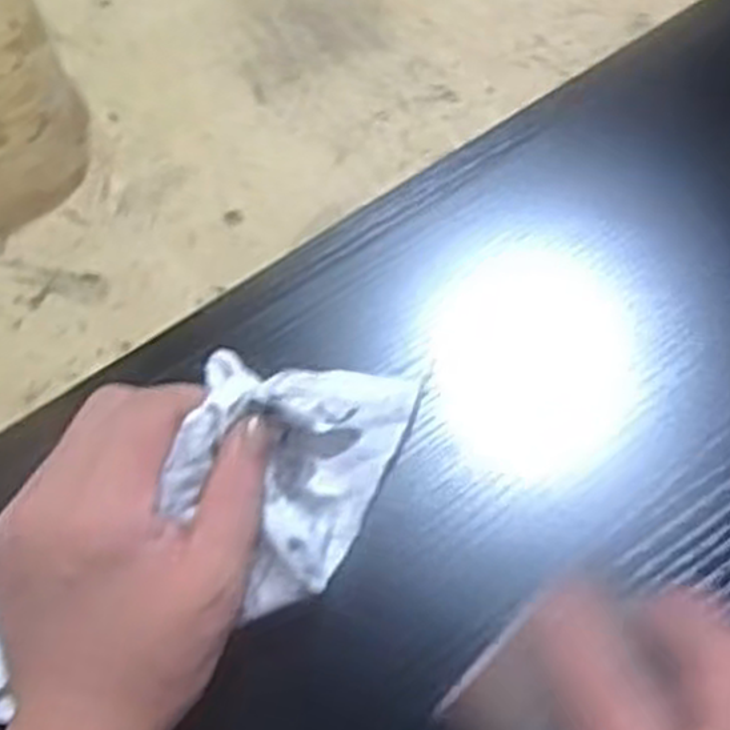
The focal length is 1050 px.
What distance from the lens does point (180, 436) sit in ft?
1.26

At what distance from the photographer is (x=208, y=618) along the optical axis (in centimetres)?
37.4

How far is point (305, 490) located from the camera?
43.4 cm

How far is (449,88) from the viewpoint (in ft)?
1.83

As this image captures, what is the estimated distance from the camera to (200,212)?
54.7 cm

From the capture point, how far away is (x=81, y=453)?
1.245ft

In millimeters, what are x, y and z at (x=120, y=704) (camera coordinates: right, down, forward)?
(-76, 104, 370)

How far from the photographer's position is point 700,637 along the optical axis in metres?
0.36

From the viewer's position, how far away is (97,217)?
55.2 cm

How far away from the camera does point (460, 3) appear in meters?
0.58

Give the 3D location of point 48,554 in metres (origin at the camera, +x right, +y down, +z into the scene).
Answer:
(-0.101, 0.058, 0.368)
